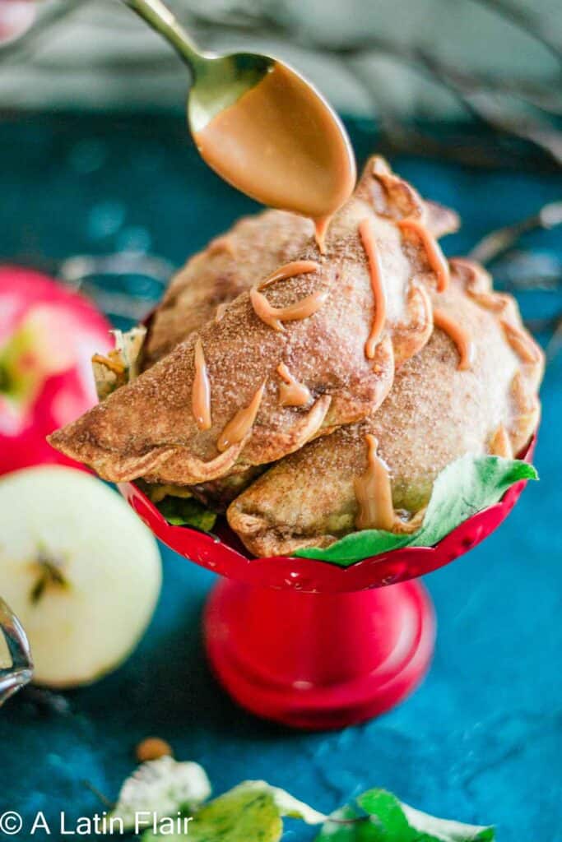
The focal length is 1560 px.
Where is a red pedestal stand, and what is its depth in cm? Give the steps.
Position in the image: (318, 621)
Edge pixels: (207, 621), (433, 621)
Size in pixels = 433 - 207 = 226 px
True size ≈ 8.2 cm
Depth = focal length × true size / size in pixels = 1560 × 8.2 / 226 = 56.6 cm
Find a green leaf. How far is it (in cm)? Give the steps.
Position in the image: (442, 507)
Edge pixels: (296, 555), (526, 462)
Size in pixels = √((526 - 296)² + (555 - 462)²) = 248 px
True size ≈ 7.6 cm
Depth = focal length × true size / size in pixels = 1560 × 7.6 / 248 = 47.8 cm
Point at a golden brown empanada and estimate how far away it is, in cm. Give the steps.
Position in the image: (272, 340)
Edge pixels: (107, 478), (441, 215)
Size in pixels = √((441 - 107)² + (478 - 215)²) = 425 px
True size ≈ 13.2 cm
Depth = focal length × true size / size in pixels = 1560 × 13.2 / 425 = 48.5 cm
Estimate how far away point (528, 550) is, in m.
0.622
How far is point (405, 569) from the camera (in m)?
0.493
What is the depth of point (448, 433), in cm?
49.3
